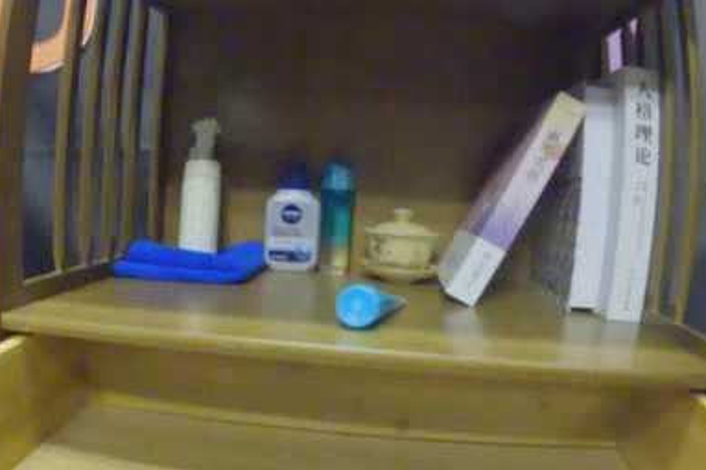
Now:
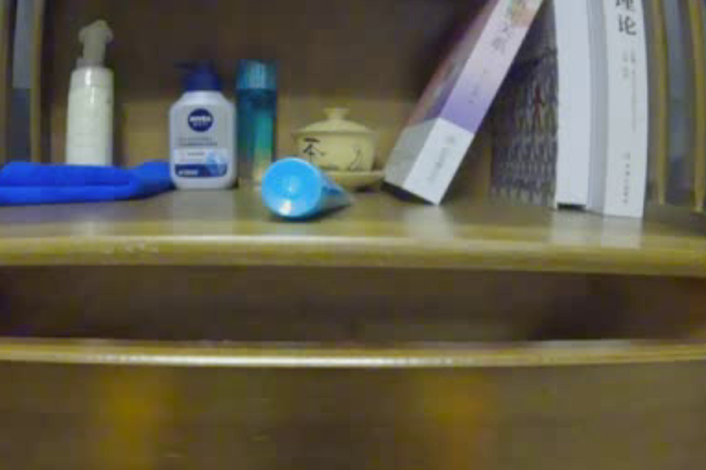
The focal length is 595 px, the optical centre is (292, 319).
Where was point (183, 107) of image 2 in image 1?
[277, 202]
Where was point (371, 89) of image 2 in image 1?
[434, 189]
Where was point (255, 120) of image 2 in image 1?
[336, 215]
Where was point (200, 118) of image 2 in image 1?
[290, 212]
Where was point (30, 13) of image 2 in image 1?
[151, 99]
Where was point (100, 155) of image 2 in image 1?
[208, 238]
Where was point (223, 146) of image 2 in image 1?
[309, 237]
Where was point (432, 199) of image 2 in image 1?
[469, 303]
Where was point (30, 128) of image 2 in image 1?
[149, 201]
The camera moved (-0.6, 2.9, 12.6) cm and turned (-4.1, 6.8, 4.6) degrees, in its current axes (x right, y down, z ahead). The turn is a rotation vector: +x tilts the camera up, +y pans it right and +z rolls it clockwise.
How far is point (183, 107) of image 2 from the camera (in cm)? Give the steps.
Same point in image 1: (277, 202)
Lens distortion: too large to triangulate
Depth ≈ 49.9 cm
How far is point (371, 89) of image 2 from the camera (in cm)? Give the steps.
Same point in image 1: (434, 189)
Lens distortion: too large to triangulate
Depth ≈ 53.1 cm
